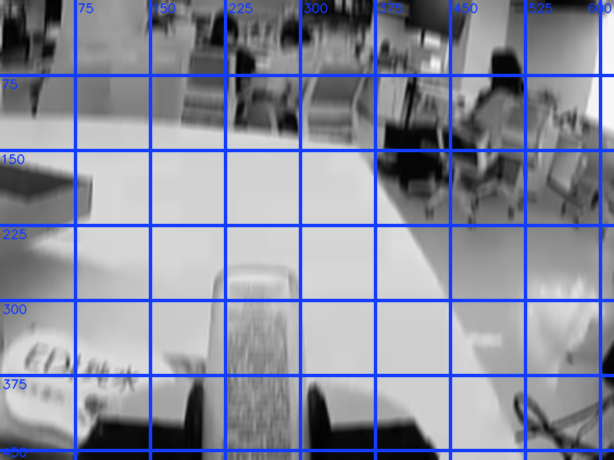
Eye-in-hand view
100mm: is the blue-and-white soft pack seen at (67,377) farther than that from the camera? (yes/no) yes
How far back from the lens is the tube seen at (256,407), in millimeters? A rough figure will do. 97
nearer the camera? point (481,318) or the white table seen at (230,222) white table seen at (230,222)
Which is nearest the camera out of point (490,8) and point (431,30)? point (431,30)
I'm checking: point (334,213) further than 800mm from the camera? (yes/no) no
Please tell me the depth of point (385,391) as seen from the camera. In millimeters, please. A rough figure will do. 309
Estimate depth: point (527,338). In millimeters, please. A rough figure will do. 1628
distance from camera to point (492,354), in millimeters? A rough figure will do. 1510
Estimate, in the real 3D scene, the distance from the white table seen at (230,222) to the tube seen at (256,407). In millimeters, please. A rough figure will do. 441
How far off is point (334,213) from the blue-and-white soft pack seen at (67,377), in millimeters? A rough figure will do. 473
